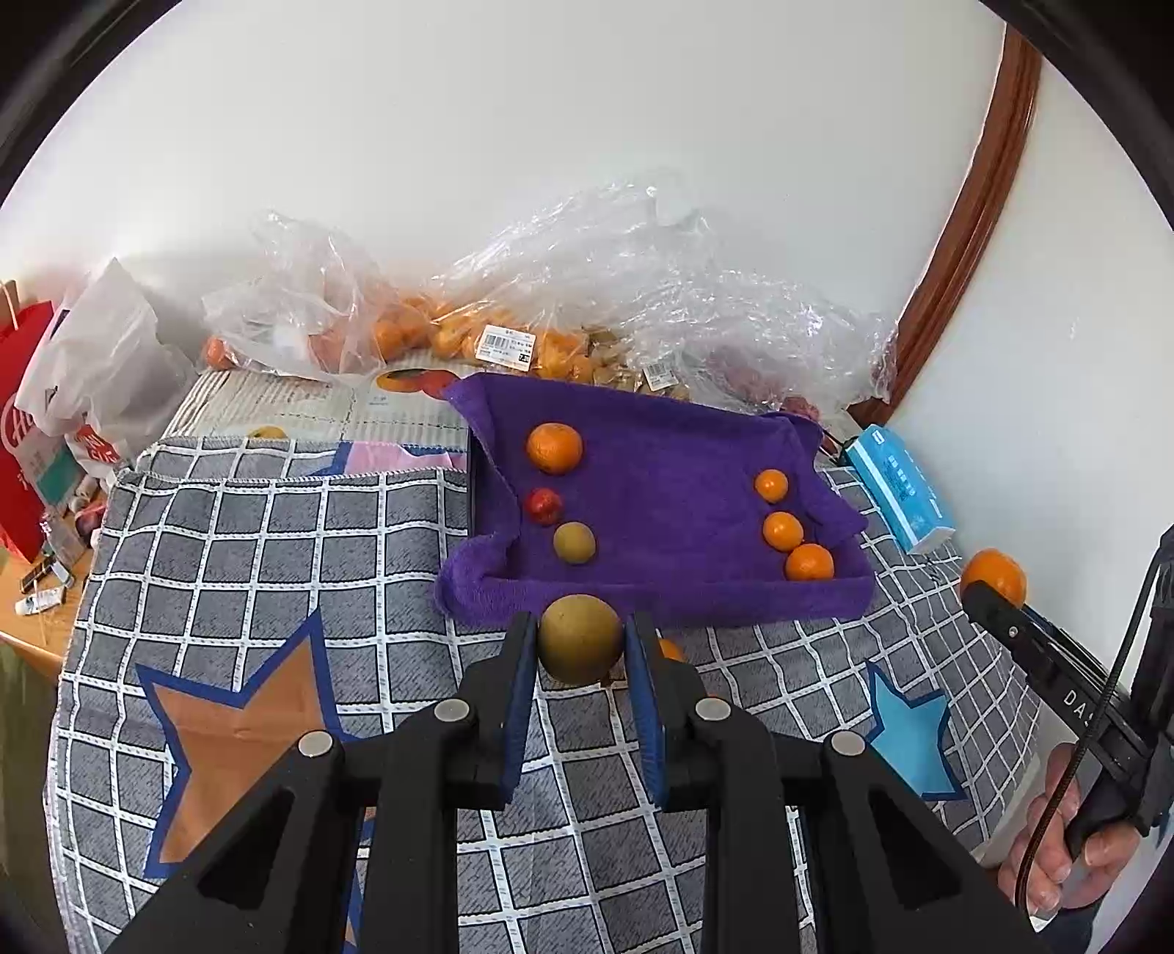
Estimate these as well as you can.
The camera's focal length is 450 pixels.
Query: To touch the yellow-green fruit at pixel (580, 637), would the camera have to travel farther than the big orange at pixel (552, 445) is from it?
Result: no
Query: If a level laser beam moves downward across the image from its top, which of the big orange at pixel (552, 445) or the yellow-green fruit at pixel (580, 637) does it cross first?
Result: the big orange
